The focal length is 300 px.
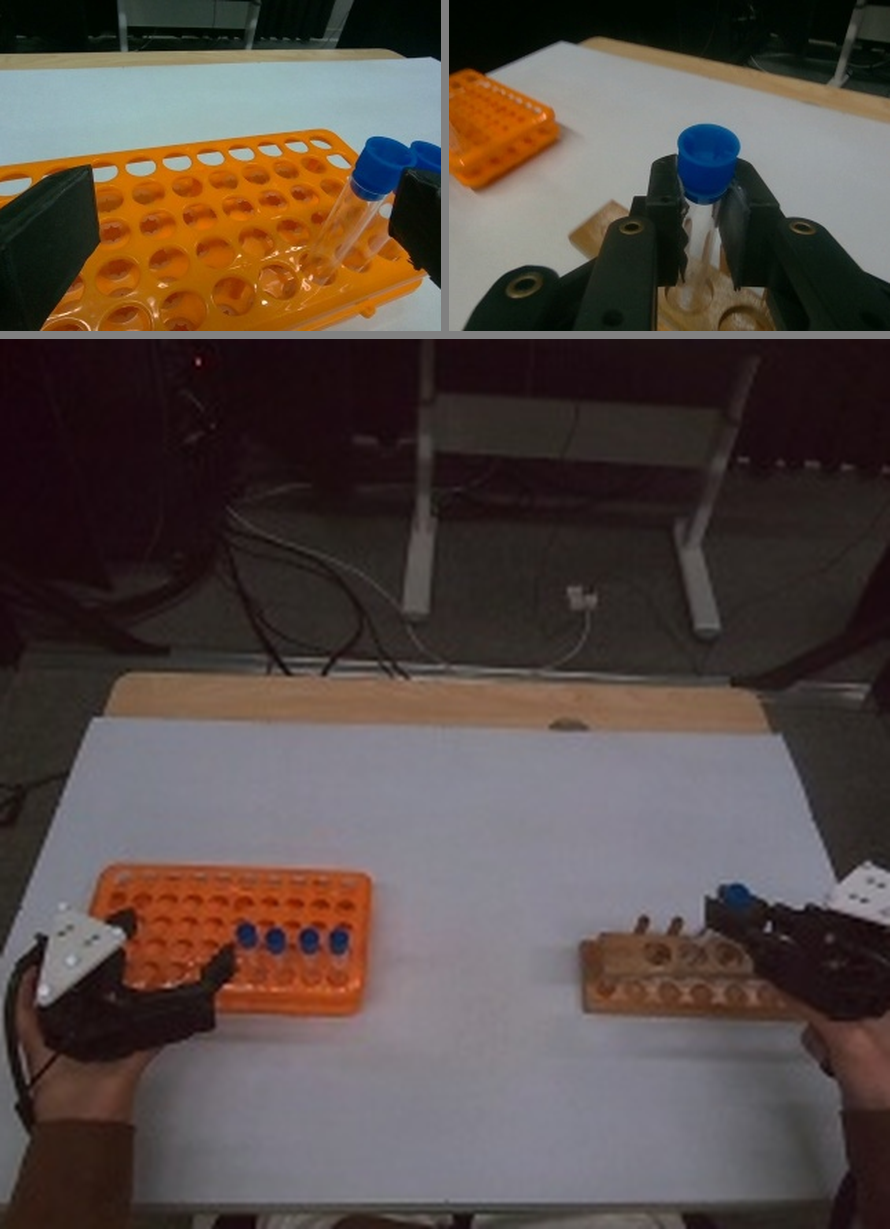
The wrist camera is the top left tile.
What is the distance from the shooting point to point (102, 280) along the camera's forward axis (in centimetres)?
13.0

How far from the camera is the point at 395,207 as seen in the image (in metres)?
0.085

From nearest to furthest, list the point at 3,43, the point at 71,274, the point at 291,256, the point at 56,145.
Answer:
the point at 71,274 < the point at 291,256 < the point at 56,145 < the point at 3,43

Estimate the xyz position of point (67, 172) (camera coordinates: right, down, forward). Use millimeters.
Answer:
(-39, 2, 76)

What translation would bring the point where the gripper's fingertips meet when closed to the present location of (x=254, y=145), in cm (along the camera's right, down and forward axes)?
(1.6, -2.2, 10.0)

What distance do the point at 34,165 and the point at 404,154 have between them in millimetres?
179

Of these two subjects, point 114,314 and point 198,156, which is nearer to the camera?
point 114,314

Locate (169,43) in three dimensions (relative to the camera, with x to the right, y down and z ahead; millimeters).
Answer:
(-358, -842, 2057)

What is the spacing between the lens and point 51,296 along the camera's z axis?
0.212ft

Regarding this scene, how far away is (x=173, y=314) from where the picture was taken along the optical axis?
123 millimetres

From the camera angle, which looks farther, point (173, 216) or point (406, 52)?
point (406, 52)

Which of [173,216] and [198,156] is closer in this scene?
[173,216]

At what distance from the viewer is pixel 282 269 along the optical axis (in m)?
0.148

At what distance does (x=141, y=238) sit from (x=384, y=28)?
1.431 meters

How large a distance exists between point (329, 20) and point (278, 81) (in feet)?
8.216

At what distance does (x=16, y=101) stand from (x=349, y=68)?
473 millimetres

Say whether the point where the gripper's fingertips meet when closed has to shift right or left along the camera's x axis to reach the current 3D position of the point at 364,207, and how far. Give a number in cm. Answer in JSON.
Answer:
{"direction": "right", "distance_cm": 4.6}

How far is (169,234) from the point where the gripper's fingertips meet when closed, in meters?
0.057

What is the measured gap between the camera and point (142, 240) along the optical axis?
143 mm

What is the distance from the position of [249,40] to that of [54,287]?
1.944m

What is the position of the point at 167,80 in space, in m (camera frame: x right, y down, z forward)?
(-0.066, -0.106, 0.372)

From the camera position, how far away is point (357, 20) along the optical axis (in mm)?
1374

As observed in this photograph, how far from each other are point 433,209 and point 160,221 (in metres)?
0.122

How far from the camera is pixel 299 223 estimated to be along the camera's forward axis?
168 millimetres

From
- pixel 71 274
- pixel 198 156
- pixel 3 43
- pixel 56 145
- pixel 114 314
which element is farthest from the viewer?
pixel 3 43

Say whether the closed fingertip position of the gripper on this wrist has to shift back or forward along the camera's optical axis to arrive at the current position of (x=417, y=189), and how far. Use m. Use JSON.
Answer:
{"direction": "back", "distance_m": 0.037}

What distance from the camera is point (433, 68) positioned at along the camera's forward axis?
56.0 cm
